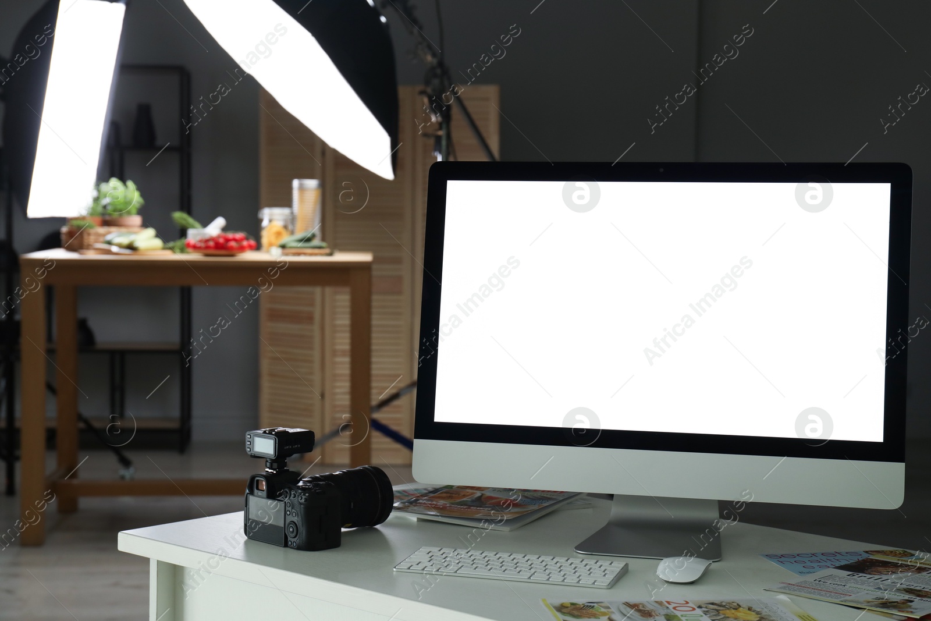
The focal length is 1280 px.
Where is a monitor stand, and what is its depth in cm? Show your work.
Location: (657, 528)
Endpoints: (575, 546), (721, 522)
Apparent size = sqrt((721 - 575)^2 + (546 - 522)^2) = 148 px
True size: about 18.4 cm
Depth = focal length * true size / apparent size = 1280 * 18.4 / 148 = 159.1 cm
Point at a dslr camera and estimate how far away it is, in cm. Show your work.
Location: (308, 496)
Endpoints: (249, 479), (388, 515)
Apparent size = sqrt((388 - 249)^2 + (515 - 479)^2) = 144 px
True size: about 17.1 cm
Depth = focal length * true size / apparent size = 1280 * 17.1 / 144 = 152.0 cm
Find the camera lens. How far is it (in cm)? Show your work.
Location: (361, 494)
Endpoints: (314, 475), (390, 514)
Apparent size = sqrt((390 - 314)^2 + (514 - 475)^2) = 85 px
True size: about 10.6 cm
Depth = focal length * true size / apparent size = 1280 * 10.6 / 85 = 159.6 cm
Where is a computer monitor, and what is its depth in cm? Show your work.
Location: (667, 337)
Endpoints: (421, 333), (912, 337)
Apparent size = sqrt((912 - 421)^2 + (337 - 333)^2) = 491 px
True size: about 60.0 cm
Depth = focal length * true size / apparent size = 1280 * 60.0 / 491 = 156.4 cm
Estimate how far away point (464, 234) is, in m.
1.623
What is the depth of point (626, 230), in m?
1.581
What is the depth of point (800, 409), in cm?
152.1
